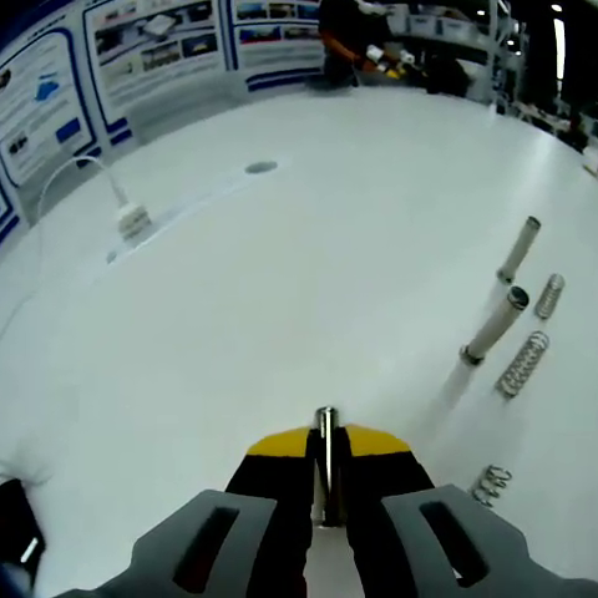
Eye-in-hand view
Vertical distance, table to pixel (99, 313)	0 cm
